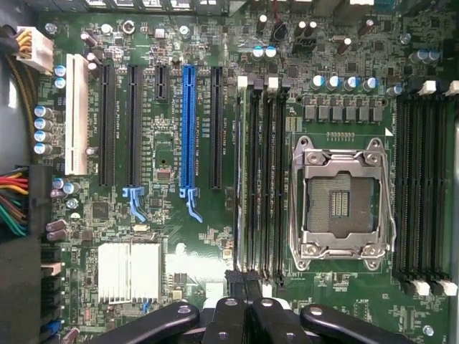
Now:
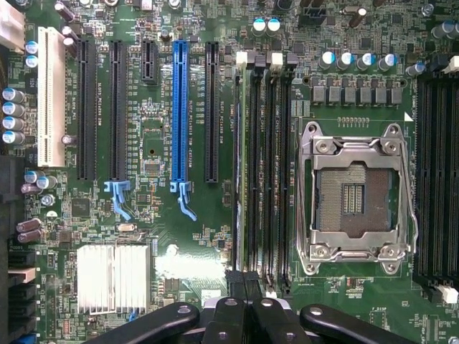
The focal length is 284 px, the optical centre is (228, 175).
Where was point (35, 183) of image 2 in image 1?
[62, 188]
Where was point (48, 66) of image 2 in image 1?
[75, 87]
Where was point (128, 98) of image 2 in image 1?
[142, 114]
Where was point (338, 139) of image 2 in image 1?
[327, 151]
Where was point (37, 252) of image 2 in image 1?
[62, 249]
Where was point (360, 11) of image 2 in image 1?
[346, 40]
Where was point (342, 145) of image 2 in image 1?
[330, 156]
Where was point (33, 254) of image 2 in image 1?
[59, 250]
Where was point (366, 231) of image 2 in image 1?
[350, 232]
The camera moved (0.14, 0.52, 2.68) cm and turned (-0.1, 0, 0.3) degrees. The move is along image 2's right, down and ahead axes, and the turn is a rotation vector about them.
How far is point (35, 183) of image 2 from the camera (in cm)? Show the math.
Match in image 1: (62, 188)
Lens distortion: small
Without the rotation = (62, 188) rotated by (0.1, 0, -0.3) degrees = (62, 188)
Parallax in x = 62 − 35 = 27 px
Pixels from centre = 62 − 228 = -166 px
Depth = (focal length × move right − pixels from centre × move ahead) / parallax = (284 × 0.14 − (-166) × 2.68) / 27 = (39.76 − (-444.88)) / 27 = 484.64 / 27 = 17.9 cm
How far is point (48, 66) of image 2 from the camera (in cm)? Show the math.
Match in image 1: (75, 87)
Lens distortion: small
Without the rotation = (75, 87) rotated by (0.1, 0, -0.3) degrees = (74, 87)
Parallax in x = 74 − 48 = 26 px
Pixels from centre = 74 − 228 = -154 px
Depth = (focal length × move right − pixels from centre × move ahead) / parallax = (284 × 0.14 − (-154) × 2.68) / 26 = (39.76 − (-412.72)) / 26 = 452.48 / 26 = 17.4 cm
